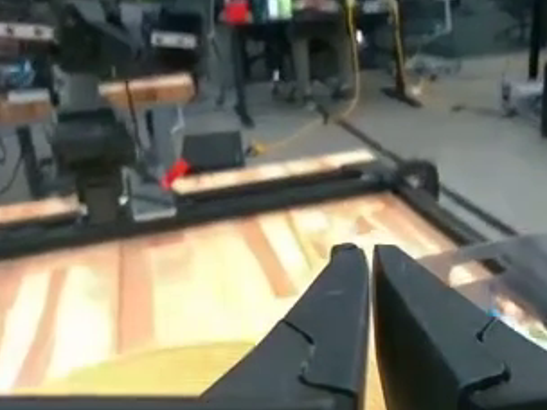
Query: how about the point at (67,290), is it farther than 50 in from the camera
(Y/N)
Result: N
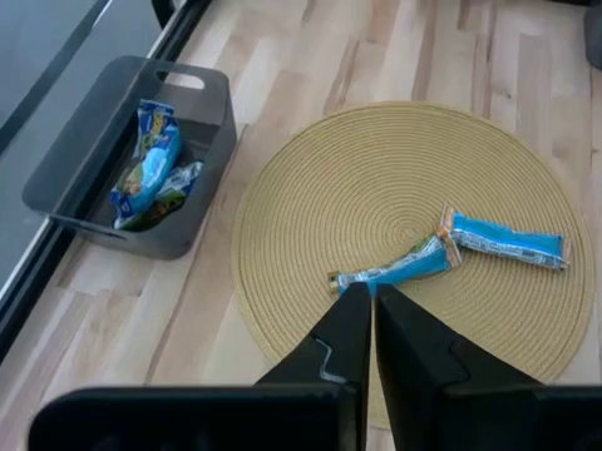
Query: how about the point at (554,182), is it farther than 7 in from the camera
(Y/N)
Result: Y
